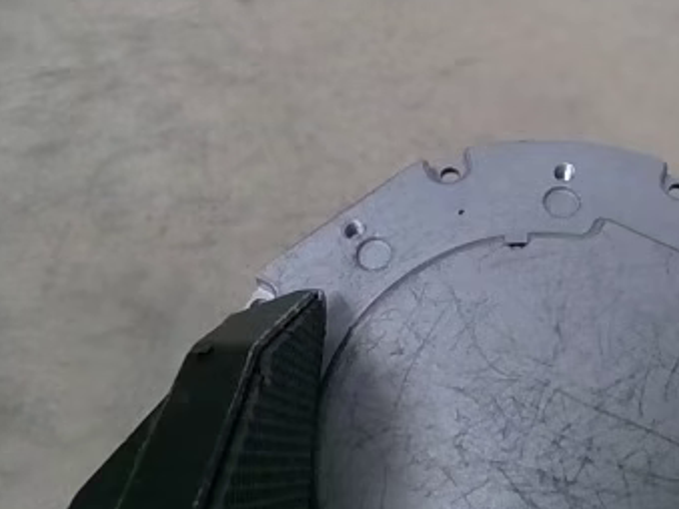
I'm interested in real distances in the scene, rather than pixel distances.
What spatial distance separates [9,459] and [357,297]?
0.223ft

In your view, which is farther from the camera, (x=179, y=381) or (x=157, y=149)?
(x=157, y=149)

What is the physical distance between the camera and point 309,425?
0.306ft

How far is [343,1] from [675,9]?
74 millimetres

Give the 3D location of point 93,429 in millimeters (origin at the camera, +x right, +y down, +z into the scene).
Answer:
(-39, 28, 135)

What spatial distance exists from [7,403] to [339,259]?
67 mm

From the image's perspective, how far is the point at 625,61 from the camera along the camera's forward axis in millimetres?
159

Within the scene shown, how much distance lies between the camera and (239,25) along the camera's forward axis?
0.591 feet

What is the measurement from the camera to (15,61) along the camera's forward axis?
183mm

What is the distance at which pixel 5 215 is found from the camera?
16.0 centimetres

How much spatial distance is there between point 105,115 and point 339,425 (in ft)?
0.334

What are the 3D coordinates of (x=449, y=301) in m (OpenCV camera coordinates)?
(0.014, 0.006, 0.099)

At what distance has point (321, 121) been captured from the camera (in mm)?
163

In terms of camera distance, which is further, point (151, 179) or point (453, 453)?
point (151, 179)

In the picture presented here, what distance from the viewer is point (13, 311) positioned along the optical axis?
149mm

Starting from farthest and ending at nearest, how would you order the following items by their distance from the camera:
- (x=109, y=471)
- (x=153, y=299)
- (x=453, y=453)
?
1. (x=153, y=299)
2. (x=453, y=453)
3. (x=109, y=471)

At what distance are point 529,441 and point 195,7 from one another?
0.134 meters

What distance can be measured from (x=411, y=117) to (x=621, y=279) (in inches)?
2.90

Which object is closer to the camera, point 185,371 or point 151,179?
point 185,371

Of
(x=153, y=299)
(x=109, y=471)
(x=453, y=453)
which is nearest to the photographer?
(x=109, y=471)

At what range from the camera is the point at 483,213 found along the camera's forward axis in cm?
10.5

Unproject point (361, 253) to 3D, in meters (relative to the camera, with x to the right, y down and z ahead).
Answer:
(0.003, 0.000, 0.107)

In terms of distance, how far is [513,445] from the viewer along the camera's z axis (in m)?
0.090
